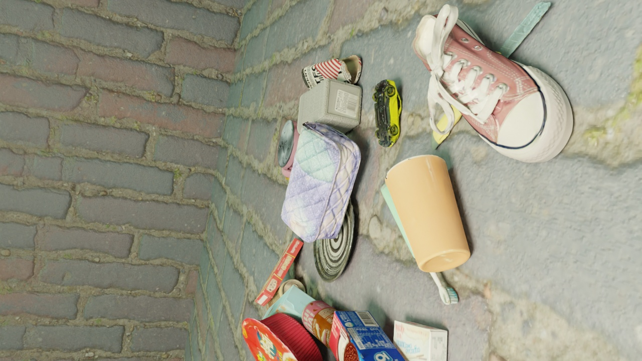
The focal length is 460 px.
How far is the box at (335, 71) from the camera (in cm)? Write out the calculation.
Edges: (301, 74), (362, 69)
Physical span parallel to the image plane ≈ 12.4 cm
Apparent span = sqrt((362 - 301)^2 + (74 - 69)^2) = 61 px
Distance = focal length * physical span / apparent span = 460 * 12.4 / 61 = 93.5 cm
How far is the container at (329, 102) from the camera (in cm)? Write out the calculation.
Edges: (298, 106), (361, 106)
Physical span parallel to the image plane ≈ 12.0 cm
Apparent span = 361 - 298 = 63 px
Distance = focal length * physical span / apparent span = 460 * 12.0 / 63 = 87.6 cm
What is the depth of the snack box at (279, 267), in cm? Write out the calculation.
Edges: (299, 238), (259, 305)
Physical span parallel to the image plane ≈ 17.3 cm
Apparent span = sqrt((299 - 259)^2 + (305 - 238)^2) = 78 px
Distance = focal length * physical span / apparent span = 460 * 17.3 / 78 = 102.0 cm
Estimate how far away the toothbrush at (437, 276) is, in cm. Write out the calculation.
Edges: (380, 190), (454, 303)
Physical span parallel to the image plane ≈ 17.8 cm
Apparent span = sqrt((454 - 380)^2 + (303 - 190)^2) = 135 px
Distance = focal length * physical span / apparent span = 460 * 17.8 / 135 = 60.7 cm
